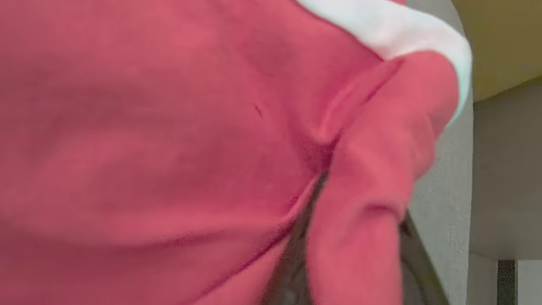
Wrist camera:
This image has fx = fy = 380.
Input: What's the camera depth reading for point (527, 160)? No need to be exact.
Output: 0.46 m
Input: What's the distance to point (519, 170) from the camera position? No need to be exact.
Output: 0.46 m
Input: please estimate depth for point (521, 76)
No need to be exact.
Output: 0.44 m
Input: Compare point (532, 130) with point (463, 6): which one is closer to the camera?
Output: point (463, 6)
